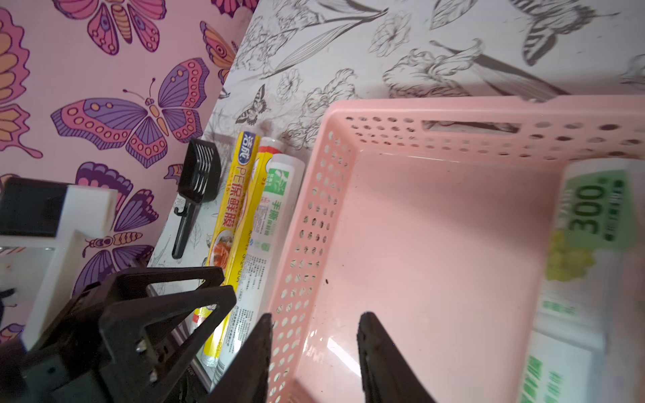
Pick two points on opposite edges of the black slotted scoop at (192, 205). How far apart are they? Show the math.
Physical size ≈ 21.6 cm
Edges: (180, 257), (209, 142)
Size in the image = sqrt((209 - 180)^2 + (257 - 142)^2) = 119 px
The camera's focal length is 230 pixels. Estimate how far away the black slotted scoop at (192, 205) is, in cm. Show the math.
Distance = focal length * physical size / size in the image = 230 * 21.6 / 119 = 41.7 cm
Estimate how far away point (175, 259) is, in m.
0.453
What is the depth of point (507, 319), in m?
0.190
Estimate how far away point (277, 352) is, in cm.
23.8
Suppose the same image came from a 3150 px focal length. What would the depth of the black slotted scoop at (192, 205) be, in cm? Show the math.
Distance = focal length * physical size / size in the image = 3150 * 21.6 / 119 = 571.8 cm
